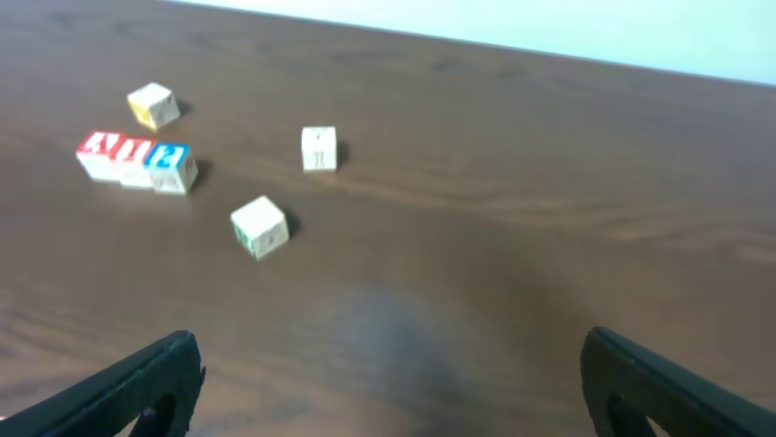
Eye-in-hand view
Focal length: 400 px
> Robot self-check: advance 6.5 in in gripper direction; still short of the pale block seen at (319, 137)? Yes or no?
yes
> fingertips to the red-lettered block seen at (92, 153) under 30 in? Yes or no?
yes
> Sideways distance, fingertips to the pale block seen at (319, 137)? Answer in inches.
left: 2.4 in
